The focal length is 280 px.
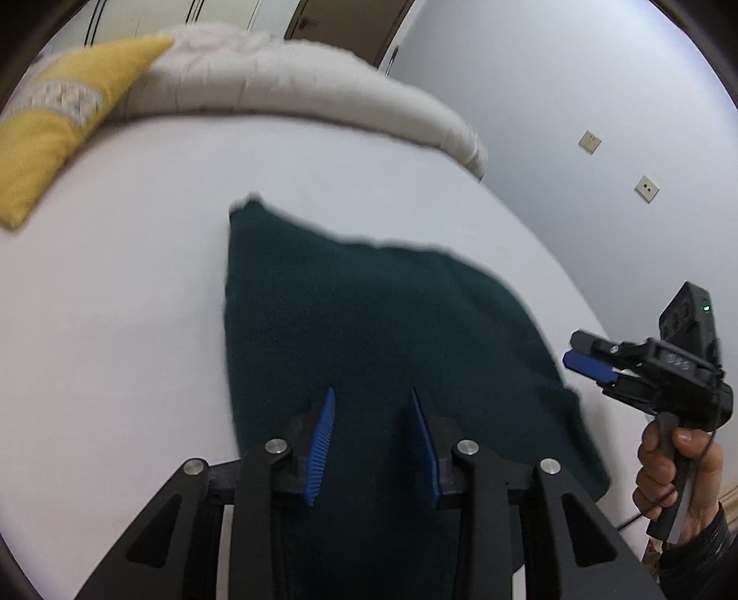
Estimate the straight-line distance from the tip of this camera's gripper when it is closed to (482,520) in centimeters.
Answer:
8.5

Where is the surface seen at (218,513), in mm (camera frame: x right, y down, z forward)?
(-44, 57, 61)

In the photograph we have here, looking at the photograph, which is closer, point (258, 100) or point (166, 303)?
point (166, 303)

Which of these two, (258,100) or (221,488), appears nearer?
(221,488)

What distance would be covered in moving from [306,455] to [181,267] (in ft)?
0.62

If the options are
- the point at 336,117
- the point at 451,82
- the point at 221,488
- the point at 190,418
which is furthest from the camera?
the point at 451,82

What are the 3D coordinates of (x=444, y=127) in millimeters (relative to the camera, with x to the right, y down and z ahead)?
(187, -472, 561)

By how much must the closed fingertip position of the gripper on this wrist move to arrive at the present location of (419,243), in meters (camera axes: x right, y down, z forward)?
(0.060, -0.124, 0.186)

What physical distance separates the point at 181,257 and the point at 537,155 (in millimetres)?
1423

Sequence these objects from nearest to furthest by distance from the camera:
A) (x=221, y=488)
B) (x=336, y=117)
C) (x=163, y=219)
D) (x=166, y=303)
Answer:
(x=221, y=488) → (x=166, y=303) → (x=163, y=219) → (x=336, y=117)

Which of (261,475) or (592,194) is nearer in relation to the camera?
(261,475)

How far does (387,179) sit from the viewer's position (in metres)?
0.39

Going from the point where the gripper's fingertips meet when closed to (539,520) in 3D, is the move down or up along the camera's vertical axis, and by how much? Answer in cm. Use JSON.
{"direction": "down", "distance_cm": 1.9}

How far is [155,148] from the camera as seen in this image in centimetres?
26.5

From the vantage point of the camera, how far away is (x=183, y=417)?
13.2 centimetres

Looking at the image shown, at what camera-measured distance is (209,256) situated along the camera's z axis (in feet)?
0.67

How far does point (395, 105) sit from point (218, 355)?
61.5 centimetres

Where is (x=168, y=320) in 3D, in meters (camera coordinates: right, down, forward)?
(-0.138, 0.000, 0.162)

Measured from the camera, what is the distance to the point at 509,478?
68mm

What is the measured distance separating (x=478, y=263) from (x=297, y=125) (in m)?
0.41

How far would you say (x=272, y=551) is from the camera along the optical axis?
4.3cm

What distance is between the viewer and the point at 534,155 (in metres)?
1.00

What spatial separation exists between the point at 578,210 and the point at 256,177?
1236 millimetres

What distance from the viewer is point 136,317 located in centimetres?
15.0

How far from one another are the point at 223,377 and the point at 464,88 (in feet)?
6.05

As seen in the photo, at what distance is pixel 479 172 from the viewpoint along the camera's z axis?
28.22 inches

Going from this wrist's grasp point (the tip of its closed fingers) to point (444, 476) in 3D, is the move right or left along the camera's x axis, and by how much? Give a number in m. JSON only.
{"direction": "right", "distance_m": 0.022}
